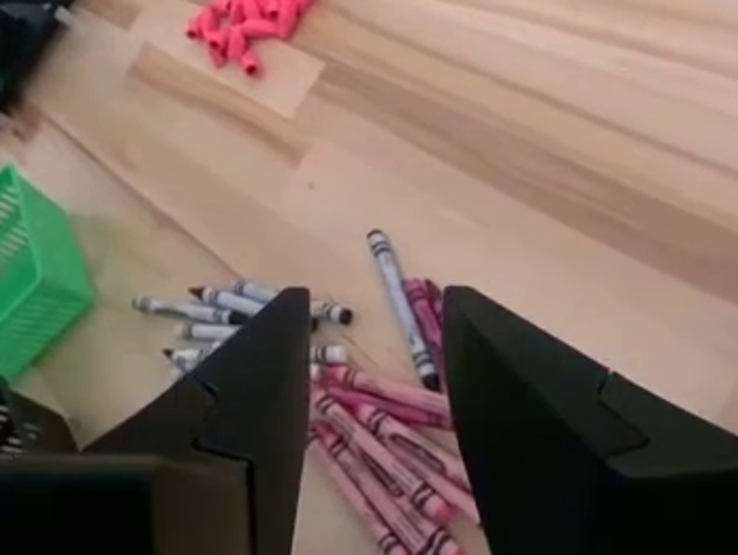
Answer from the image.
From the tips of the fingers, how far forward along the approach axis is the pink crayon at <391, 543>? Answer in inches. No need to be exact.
I'd say 5 in.
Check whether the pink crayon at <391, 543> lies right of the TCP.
yes
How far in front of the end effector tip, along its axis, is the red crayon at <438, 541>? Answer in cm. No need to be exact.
12 cm forward.
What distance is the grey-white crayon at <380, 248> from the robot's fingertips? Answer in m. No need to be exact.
Approximately 0.25 m.
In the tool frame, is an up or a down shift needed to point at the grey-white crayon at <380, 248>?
You'd move down.
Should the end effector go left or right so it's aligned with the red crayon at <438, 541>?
The answer is right.
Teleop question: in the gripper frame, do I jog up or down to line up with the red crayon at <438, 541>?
For pointing at the red crayon at <438, 541>, the required vertical shift in the gripper's frame is down.
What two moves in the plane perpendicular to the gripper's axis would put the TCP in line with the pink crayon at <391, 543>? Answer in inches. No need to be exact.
The gripper should go 1 in right and 7 in down.
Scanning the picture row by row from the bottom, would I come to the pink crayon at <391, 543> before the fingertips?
Yes.
